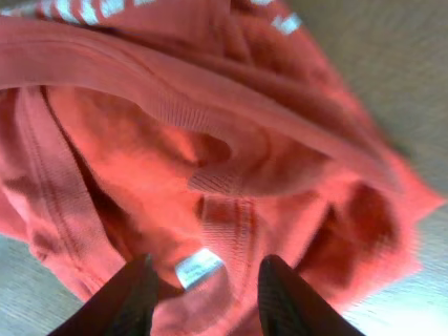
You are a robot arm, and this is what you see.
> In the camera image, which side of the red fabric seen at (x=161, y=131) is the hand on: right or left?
right
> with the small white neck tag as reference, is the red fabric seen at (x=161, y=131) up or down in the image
up
